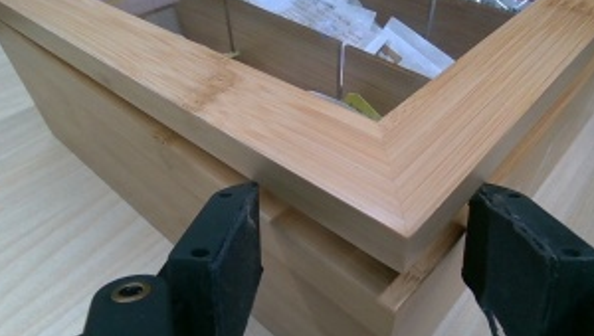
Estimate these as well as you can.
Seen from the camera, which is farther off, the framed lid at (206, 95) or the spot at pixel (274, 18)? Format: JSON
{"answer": "spot at pixel (274, 18)"}
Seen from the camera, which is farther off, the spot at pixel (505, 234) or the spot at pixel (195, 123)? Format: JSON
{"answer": "spot at pixel (195, 123)"}
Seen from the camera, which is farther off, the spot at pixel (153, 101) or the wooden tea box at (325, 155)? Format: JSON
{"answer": "spot at pixel (153, 101)"}
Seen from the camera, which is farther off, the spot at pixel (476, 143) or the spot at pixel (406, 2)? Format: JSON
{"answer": "spot at pixel (406, 2)"}
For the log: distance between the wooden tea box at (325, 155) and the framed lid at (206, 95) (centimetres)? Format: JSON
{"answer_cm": 3.5}
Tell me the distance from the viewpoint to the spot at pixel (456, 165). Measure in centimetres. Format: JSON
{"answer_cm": 8.0}
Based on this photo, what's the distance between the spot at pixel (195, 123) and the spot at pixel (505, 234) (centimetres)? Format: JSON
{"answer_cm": 6.9}
